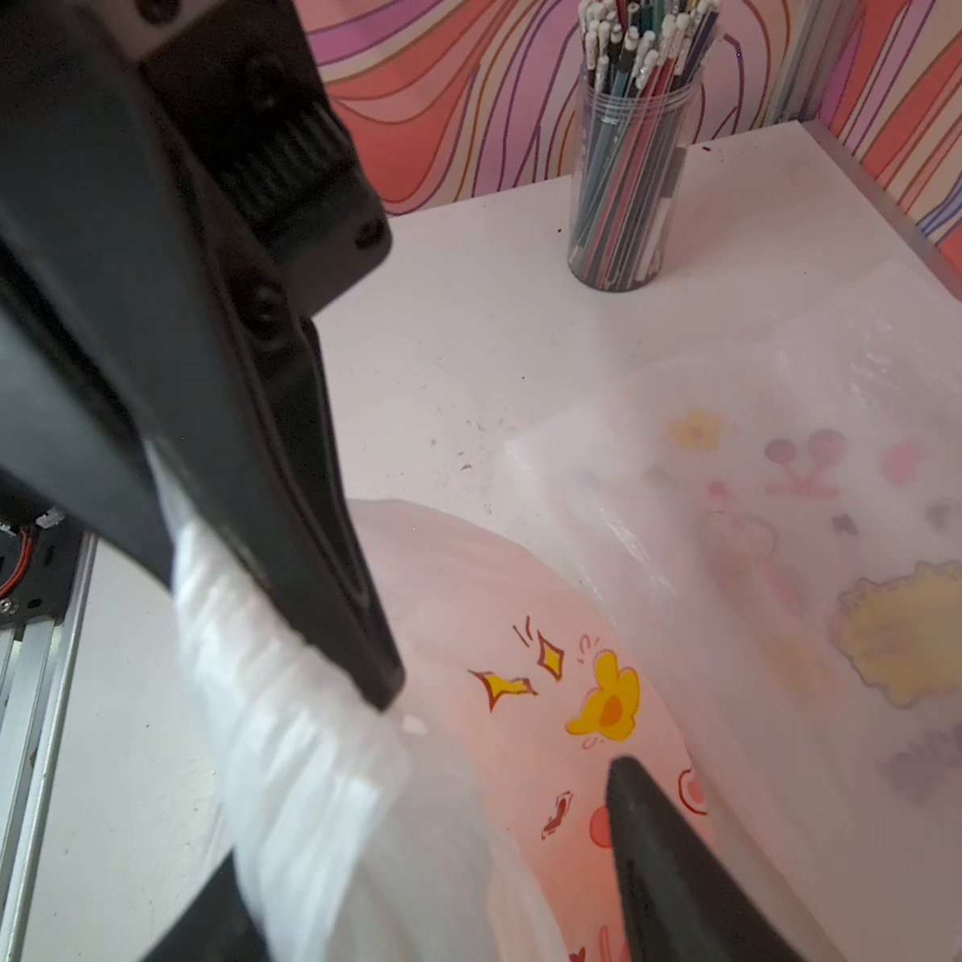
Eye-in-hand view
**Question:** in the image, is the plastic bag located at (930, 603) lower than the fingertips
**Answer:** No.

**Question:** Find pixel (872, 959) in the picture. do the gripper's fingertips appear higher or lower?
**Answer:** Higher.

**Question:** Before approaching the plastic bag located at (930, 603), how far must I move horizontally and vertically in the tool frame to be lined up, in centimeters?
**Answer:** Right 28.0 centimetres; down 11.9 centimetres.

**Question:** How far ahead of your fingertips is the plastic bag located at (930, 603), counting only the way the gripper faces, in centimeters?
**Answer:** 19.9 centimetres.

